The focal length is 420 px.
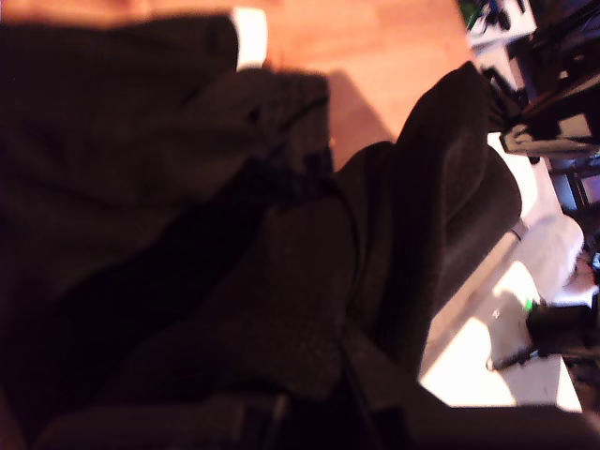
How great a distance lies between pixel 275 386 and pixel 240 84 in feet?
0.912

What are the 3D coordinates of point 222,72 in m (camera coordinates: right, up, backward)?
(-0.065, 0.119, -0.314)

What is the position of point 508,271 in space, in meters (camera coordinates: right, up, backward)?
(0.257, -0.049, -0.554)

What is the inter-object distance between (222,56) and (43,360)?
0.232 m

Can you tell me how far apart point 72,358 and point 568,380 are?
0.639 meters

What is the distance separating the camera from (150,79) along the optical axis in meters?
0.280

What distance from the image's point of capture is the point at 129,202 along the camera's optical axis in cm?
25.4

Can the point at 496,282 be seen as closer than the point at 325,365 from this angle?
No

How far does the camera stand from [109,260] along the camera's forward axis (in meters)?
0.241

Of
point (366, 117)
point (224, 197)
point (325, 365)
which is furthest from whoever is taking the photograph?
point (366, 117)

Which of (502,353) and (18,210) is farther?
(502,353)

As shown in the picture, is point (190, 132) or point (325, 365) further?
point (190, 132)

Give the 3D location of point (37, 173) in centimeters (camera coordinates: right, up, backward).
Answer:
(-14.3, 3.1, -22.4)

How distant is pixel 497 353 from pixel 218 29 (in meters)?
0.451

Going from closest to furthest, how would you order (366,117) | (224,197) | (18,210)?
1. (18,210)
2. (224,197)
3. (366,117)

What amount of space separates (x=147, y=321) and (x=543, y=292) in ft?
1.795

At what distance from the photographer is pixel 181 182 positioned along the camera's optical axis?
0.276 m

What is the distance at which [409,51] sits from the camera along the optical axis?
1.639 feet

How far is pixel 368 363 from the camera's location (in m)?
0.094

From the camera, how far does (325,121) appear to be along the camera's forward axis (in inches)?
14.49

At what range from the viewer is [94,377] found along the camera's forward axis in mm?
220

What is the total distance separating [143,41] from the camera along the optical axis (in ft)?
0.925

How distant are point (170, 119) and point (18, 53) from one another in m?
0.087
